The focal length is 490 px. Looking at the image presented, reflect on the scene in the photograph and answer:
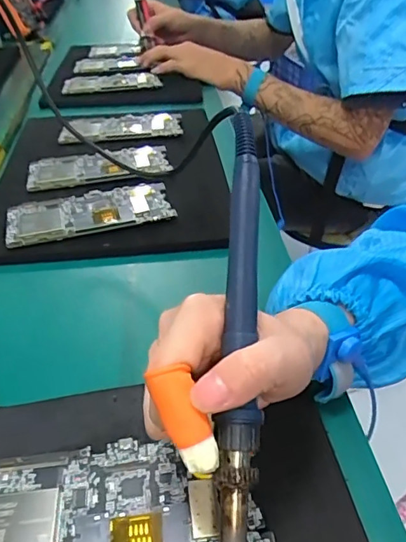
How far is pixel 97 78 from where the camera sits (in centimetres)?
84.8

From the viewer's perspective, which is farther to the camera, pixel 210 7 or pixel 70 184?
pixel 210 7

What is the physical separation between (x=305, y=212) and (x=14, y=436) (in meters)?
0.764

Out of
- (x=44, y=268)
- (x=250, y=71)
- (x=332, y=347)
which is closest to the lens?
(x=332, y=347)

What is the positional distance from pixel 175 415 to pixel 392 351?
0.190 m

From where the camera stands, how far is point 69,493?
9.69 inches

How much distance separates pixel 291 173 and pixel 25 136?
489 millimetres

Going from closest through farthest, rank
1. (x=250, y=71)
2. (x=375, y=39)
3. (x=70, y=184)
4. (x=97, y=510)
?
(x=97, y=510) < (x=70, y=184) < (x=375, y=39) < (x=250, y=71)

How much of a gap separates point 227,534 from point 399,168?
32.56 inches

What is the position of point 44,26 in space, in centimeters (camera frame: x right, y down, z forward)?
(-36.2, -55.4, 116.8)

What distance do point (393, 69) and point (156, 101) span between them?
33.9cm

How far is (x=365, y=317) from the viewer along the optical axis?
0.977ft

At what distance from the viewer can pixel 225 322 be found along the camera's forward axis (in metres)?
0.221

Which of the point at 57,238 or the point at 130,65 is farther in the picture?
the point at 130,65

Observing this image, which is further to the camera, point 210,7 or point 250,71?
point 210,7

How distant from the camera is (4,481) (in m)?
0.253

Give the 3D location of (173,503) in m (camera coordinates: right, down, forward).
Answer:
(-0.015, 0.119, 0.239)

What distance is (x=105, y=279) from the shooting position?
42.8 cm

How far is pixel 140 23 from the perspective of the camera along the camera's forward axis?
0.939 m

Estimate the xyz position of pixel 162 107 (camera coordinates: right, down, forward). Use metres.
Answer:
(-0.060, -0.239, 0.745)

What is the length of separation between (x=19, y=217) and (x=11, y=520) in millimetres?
308

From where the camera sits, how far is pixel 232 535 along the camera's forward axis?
19.1 cm

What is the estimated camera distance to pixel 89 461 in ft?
0.853
